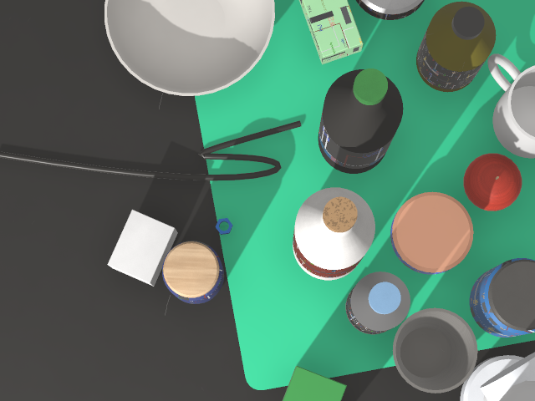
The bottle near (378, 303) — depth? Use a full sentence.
The photo places the bottle near (378, 303) at a depth of 4.8 feet.
